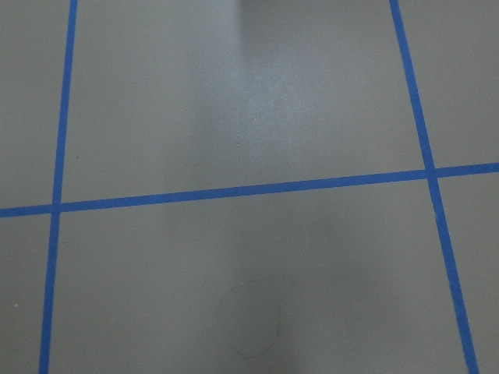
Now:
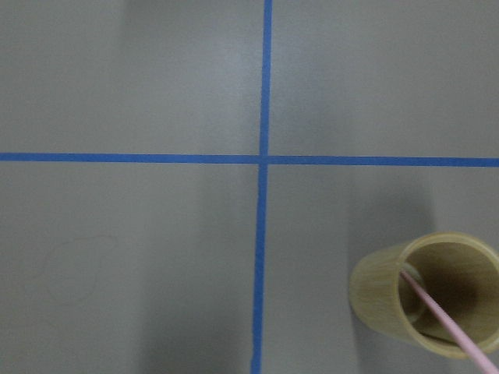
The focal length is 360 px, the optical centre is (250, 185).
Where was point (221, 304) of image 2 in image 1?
[424, 337]
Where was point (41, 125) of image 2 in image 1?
[178, 163]
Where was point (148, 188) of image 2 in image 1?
[312, 218]
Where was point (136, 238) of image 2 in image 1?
[312, 274]
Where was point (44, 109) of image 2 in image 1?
[177, 145]
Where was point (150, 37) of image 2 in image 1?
[275, 55]
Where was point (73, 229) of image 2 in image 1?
[240, 272]
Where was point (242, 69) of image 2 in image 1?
[383, 79]
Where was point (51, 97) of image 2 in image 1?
[183, 132]
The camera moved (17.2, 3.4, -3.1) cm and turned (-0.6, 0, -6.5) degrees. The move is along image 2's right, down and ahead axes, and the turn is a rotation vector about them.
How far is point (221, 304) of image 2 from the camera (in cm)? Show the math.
Match in image 1: (424, 337)
Lens distortion: small
With the camera's turn undone = (424, 337) rotated by (0.6, 0, 6.5) degrees = (405, 351)
Shift in x = 405 - 221 = 184 px
Pixels from centre = 405 - 250 = 155 px
Depth = (focal length * move right - pixels from centre * move ahead) / shift = (360 * 17.2 - 155 * (-3.1)) / 184 = (6192 - (-480.5)) / 184 = 6672.5 / 184 = 36.3 cm
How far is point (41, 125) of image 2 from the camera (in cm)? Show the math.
Match in image 1: (178, 163)
Lens distortion: small
With the camera's turn undone = (178, 163) rotated by (0.6, 0, 6.5) degrees = (181, 151)
Shift in x = 181 - 41 = 140 px
Pixels from centre = 181 - 250 = -69 px
Depth = (focal length * move right - pixels from centre * move ahead) / shift = (360 * 17.2 - (-69) * (-3.1)) / 140 = (6192 - 213.9) / 140 = 5978.1 / 140 = 42.7 cm
